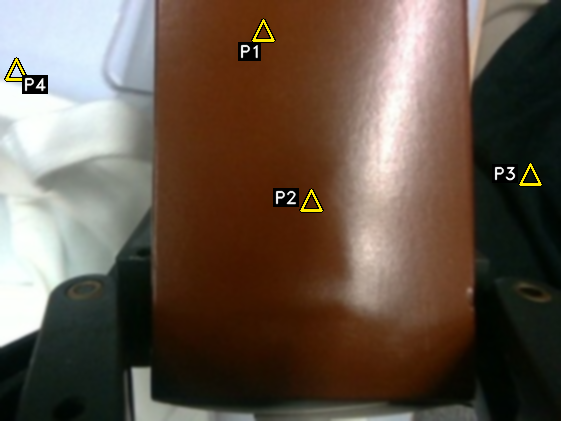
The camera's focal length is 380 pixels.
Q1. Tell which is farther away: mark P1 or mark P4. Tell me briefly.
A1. Mark P4 is the more distant one.

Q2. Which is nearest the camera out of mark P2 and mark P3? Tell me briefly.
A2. Mark P2 is closer.

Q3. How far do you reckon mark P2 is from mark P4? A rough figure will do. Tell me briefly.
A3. Looks like 11 inches.

